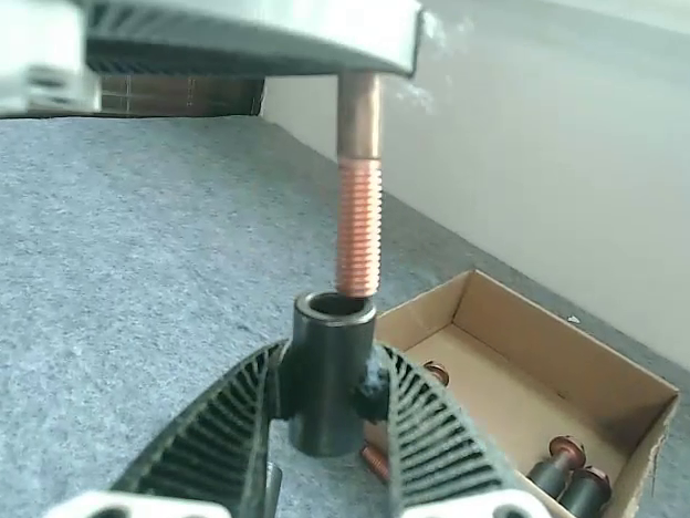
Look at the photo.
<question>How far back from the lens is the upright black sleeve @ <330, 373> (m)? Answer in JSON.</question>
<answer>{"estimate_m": 0.107}</answer>
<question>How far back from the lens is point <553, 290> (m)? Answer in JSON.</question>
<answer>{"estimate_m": 0.496}</answer>
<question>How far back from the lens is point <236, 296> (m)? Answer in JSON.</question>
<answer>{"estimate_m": 0.379}</answer>
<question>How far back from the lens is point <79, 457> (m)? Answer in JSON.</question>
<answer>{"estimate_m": 0.242}</answer>
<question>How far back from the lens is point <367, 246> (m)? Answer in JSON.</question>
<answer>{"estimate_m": 0.106}</answer>
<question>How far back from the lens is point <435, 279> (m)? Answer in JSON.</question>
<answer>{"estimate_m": 0.466}</answer>
